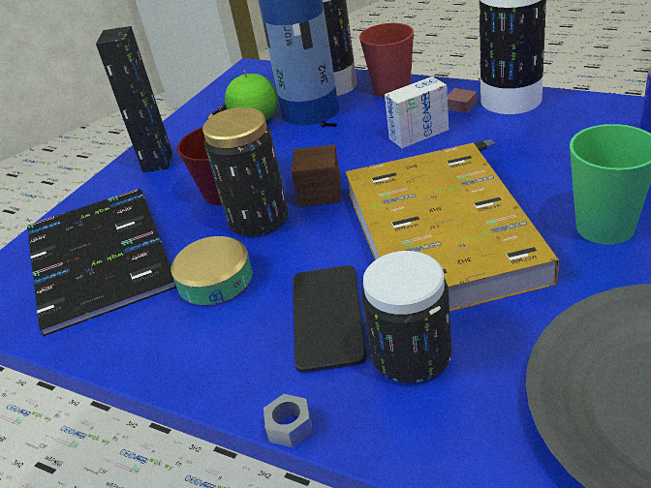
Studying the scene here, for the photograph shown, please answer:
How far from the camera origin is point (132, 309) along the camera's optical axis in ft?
2.619

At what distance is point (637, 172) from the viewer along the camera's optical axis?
0.693 meters

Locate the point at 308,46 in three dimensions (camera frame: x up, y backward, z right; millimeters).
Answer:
(274, -997, -23)

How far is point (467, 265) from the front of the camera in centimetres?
72.0

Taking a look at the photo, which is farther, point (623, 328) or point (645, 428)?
point (623, 328)

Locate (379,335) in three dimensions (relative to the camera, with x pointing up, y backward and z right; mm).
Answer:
(-80, -626, 47)

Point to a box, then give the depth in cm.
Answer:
[417,111], 95.7 cm

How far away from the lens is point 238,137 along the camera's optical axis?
78.4 cm

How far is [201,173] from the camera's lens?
35.25 inches

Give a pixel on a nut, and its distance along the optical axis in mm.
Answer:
(291, 430), 611 mm

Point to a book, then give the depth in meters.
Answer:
(96, 260), 0.862 meters

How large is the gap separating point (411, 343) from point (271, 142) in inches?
12.51

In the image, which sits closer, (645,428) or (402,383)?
(645,428)

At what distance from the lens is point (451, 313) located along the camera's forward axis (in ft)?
2.358

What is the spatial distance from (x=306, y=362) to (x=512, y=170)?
39.2 centimetres

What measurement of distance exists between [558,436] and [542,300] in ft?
0.585

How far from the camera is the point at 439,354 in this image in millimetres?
638

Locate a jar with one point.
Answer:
[407,316]

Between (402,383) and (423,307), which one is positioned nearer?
(423,307)

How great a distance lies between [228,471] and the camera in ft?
5.588

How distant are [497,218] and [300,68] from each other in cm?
39.4
